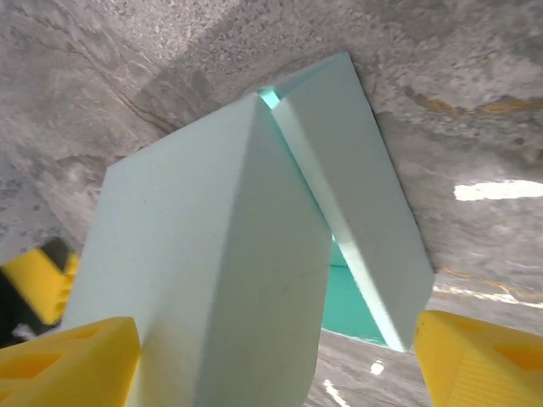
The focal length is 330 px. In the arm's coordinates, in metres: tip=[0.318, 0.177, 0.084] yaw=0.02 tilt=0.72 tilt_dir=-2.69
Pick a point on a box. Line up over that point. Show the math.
Box: at (211, 254)
Going straight down, the gripper lands at: (278, 326)
Gap right in the picture ≈ -0.019 m
Gap up in the picture ≈ 0.021 m
Picture right, in the arm's axes = (cos(yaw), sin(yaw)) = (cos(0.02), sin(0.02)) = (1.000, 0.020)
Picture up, in the arm's axes = (-sin(yaw), cos(yaw)) = (-0.020, 1.000)
Move = gap right * picture right + gap up * picture up = -0.019 * (1.000, 0.020) + 0.021 * (-0.020, 1.000) = (-0.019, 0.021) m
Target = tip + move = (0.318, 0.177) + (-0.019, 0.021) = (0.299, 0.198) m
Distance to move = sqrt((-0.019)^2 + 0.021^2) = 0.028 m
Lined up already (within 0.02 m)? 0.028 >= 0.02, so no
